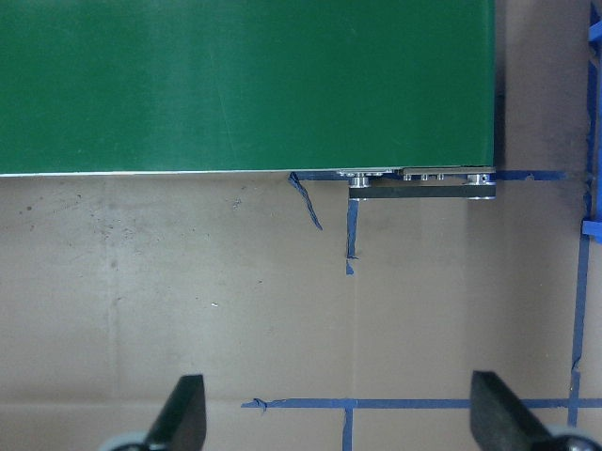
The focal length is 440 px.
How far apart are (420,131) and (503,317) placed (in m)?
0.222

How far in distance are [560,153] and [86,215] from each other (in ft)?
1.590

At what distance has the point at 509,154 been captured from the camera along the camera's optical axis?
0.439 metres

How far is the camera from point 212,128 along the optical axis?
1.213ft

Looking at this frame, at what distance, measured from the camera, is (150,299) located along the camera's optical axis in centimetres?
45.4

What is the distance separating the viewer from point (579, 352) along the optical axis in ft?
1.495

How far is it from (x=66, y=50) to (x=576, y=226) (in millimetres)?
506

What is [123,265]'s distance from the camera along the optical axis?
0.451 metres

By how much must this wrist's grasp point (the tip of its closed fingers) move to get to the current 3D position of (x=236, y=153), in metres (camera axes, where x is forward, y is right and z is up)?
(0.210, -0.068, 0.119)

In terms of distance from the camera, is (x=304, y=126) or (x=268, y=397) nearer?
(x=304, y=126)

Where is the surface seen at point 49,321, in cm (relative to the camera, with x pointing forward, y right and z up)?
(45.7, -26.5, -10.1)

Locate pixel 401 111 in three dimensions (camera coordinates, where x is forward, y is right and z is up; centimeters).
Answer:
(36.8, 8.3, 9.6)

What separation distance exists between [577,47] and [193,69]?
1.220ft

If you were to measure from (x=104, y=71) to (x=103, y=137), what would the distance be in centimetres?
5.5

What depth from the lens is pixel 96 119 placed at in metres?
0.370

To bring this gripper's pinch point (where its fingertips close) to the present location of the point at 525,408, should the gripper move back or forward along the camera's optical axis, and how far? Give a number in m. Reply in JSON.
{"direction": "back", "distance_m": 0.040}

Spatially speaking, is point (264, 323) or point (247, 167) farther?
point (264, 323)

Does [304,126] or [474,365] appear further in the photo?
[474,365]

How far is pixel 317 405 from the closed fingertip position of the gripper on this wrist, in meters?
0.329

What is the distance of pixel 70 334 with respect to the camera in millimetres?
458

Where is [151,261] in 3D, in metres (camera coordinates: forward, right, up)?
(0.451, -0.156, -0.037)

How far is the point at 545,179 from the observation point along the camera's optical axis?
0.441 m

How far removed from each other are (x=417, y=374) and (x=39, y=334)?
0.398 metres

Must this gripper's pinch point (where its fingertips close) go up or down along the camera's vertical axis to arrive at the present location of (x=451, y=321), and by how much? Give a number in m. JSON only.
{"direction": "down", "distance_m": 0.042}

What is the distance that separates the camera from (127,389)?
46.2cm
